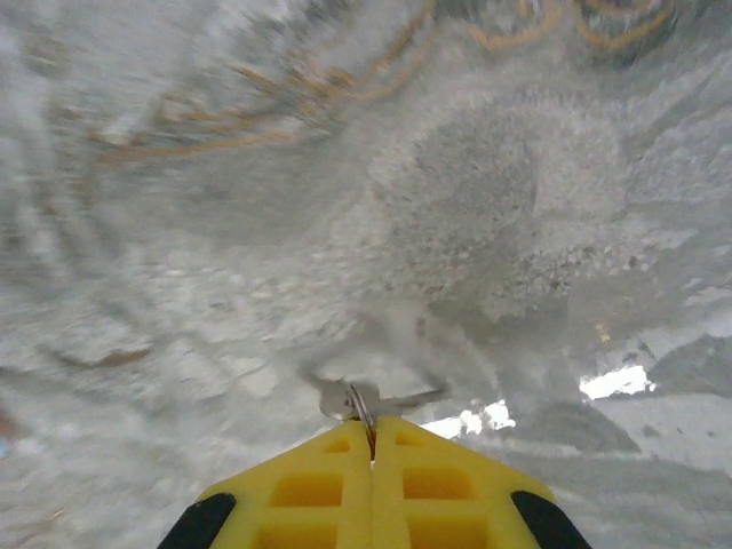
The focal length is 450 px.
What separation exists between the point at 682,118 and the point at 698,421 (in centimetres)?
6.9

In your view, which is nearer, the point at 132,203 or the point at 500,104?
the point at 500,104

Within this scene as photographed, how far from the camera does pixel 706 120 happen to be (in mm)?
91

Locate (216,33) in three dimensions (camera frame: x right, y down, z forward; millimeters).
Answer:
(-37, -58, 108)

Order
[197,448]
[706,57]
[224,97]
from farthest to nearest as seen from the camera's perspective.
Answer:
[197,448]
[224,97]
[706,57]

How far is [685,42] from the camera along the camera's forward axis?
0.290 feet

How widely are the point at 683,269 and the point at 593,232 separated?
2.1 cm

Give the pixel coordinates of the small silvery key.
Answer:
(355, 400)

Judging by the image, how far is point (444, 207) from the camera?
10.5cm

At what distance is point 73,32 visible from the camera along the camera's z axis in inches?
4.53

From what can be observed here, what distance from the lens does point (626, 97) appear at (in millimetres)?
93

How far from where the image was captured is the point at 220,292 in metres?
0.123

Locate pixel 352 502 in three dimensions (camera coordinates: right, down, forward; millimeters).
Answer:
(-2, 32, 62)

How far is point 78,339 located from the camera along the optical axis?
13.7 cm

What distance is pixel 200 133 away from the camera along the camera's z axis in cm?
11.4

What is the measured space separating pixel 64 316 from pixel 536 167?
14.1cm

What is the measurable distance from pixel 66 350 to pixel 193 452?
0.051 m

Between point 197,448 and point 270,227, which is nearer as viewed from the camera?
point 270,227
